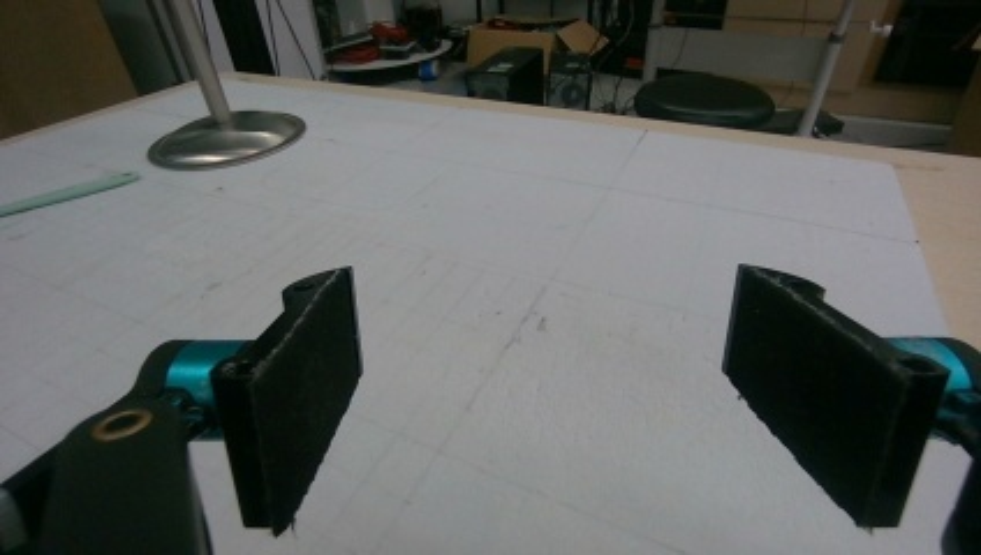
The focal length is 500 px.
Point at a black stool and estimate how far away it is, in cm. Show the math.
Position in the image: (704, 98)
Edge pixels: (640, 91), (773, 108)
Size in the image = sqrt((773 - 640)^2 + (108 - 91)^2) = 134 px
Real size: about 29.6 cm
Distance = focal length * real size / size in the image = 500 * 29.6 / 134 = 110.4 cm
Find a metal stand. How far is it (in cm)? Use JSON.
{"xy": [230, 137], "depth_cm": 47.9}
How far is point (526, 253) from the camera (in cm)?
31.8
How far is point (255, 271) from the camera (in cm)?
31.3
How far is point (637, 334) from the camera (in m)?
0.256
